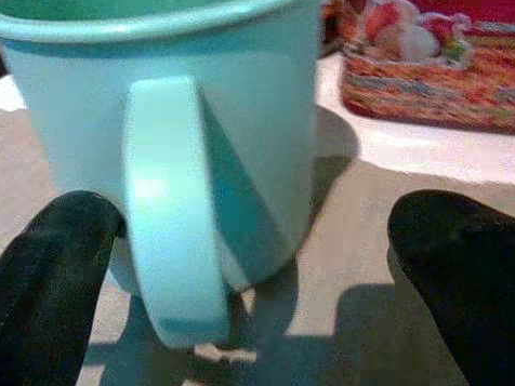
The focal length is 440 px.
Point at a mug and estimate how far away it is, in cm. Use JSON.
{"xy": [168, 104], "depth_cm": 7.4}
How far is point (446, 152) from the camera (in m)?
0.159
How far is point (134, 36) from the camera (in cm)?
7.3
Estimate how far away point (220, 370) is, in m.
0.102
